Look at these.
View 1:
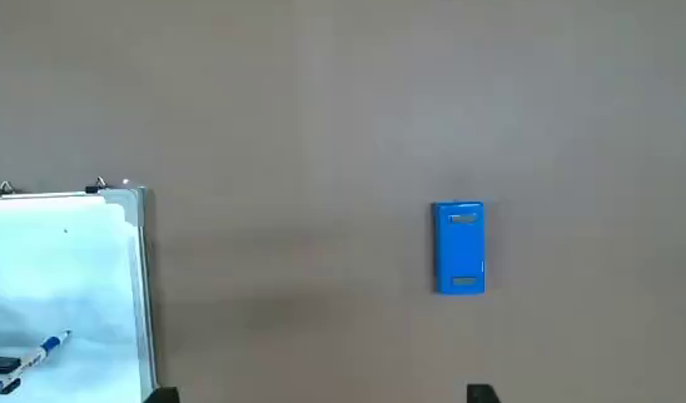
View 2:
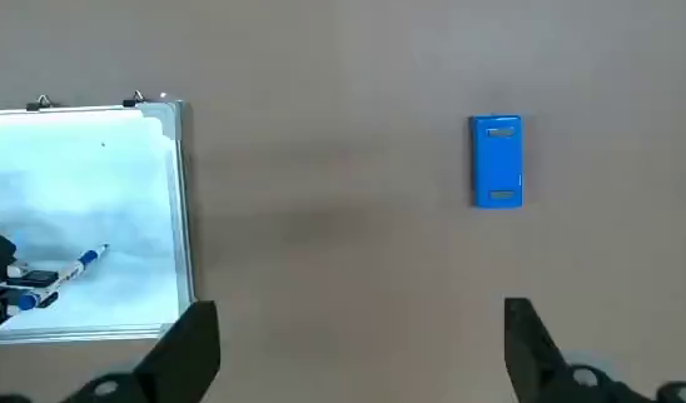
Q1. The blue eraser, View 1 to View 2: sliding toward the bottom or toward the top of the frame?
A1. toward the top

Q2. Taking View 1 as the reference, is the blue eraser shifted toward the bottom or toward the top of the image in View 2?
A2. toward the top

